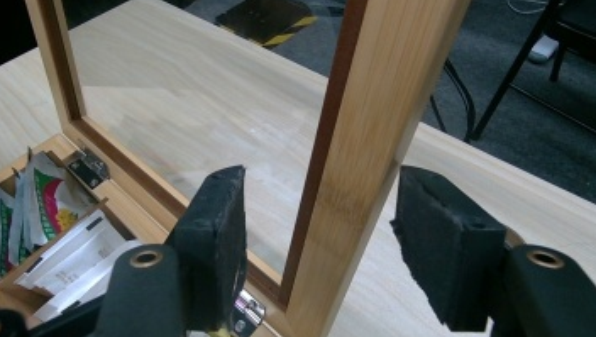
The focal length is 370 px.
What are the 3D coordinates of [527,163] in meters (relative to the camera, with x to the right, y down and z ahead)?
(0.681, -0.015, 1.105)

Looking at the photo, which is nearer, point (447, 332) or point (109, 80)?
point (109, 80)

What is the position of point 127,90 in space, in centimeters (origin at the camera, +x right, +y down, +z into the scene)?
(-8.9, -4.1, 19.0)

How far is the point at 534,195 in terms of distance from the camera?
299 millimetres

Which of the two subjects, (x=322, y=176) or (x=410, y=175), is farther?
(x=322, y=176)

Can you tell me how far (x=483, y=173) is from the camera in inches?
12.38

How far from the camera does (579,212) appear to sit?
0.29 metres

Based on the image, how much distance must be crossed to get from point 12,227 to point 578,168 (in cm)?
131.8

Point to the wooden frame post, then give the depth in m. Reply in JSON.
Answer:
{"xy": [371, 136], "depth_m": 0.096}

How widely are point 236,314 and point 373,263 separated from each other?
0.12 m

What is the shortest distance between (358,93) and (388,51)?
0.01 metres

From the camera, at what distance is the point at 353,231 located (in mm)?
115

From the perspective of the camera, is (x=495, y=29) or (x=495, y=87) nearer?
(x=495, y=87)

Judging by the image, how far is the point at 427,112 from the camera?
4.086ft

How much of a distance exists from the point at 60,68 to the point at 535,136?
1.29 metres

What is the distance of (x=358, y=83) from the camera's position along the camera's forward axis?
9.1 cm

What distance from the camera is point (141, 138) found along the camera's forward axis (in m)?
0.20

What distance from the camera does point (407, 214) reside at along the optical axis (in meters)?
0.09
